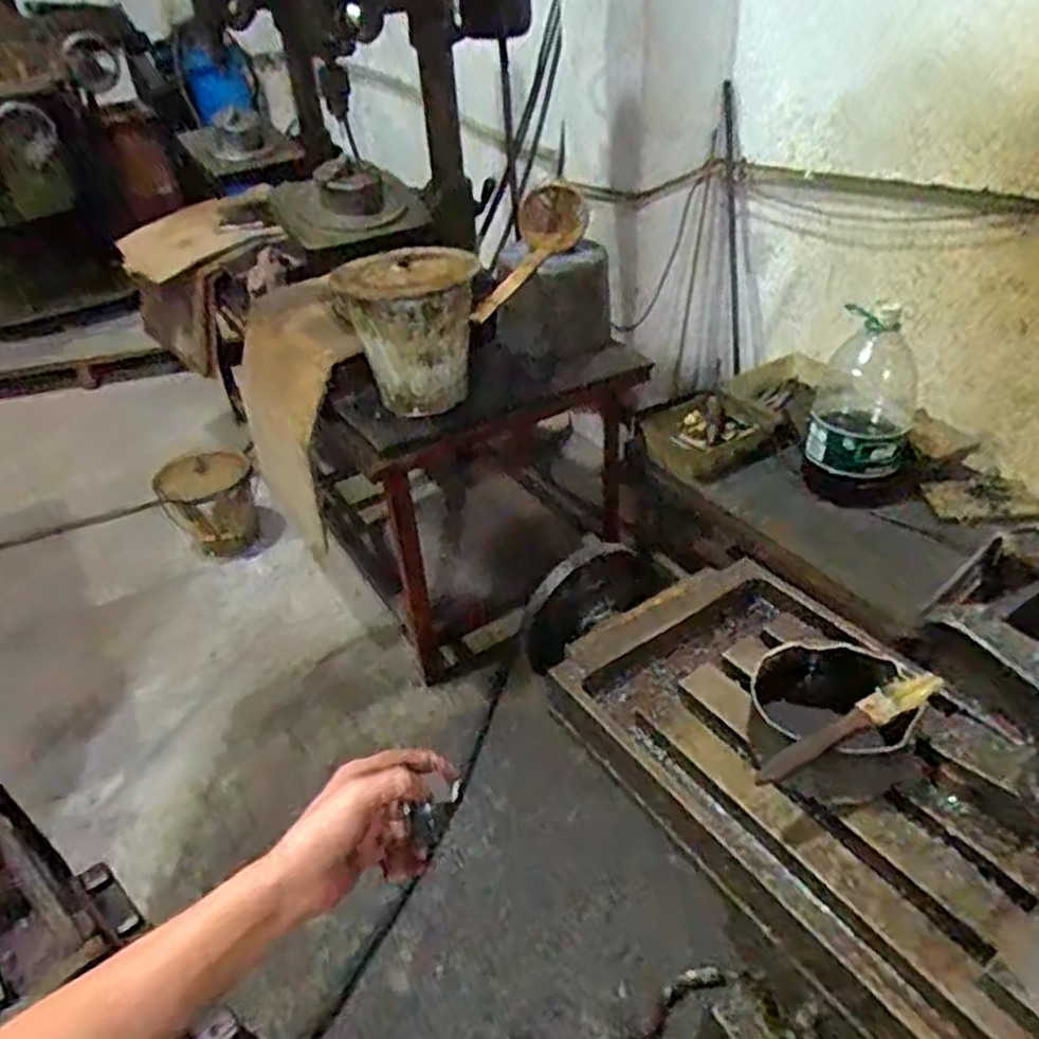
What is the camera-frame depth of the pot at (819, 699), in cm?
56.6
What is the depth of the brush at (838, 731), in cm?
50.9
